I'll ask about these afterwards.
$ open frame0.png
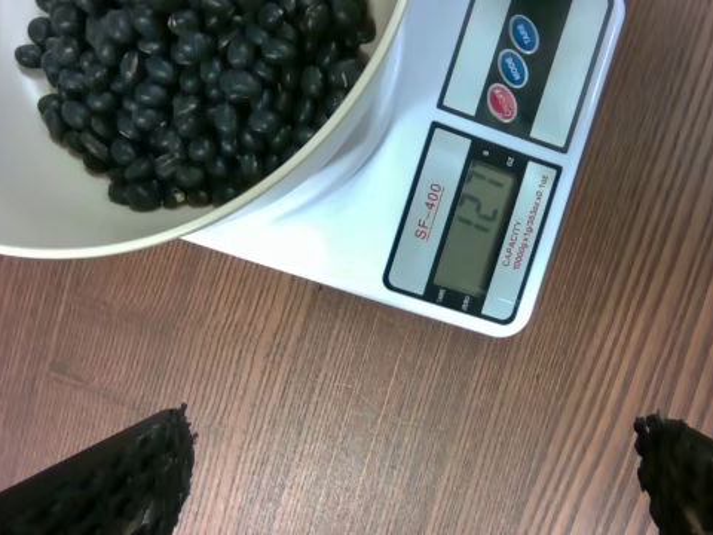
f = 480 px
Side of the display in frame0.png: right.
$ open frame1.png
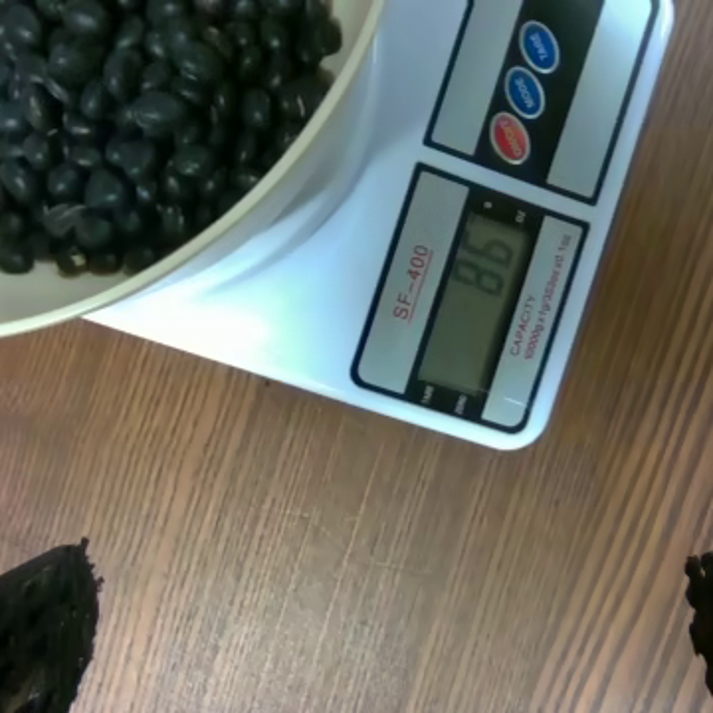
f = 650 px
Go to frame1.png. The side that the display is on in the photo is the right.
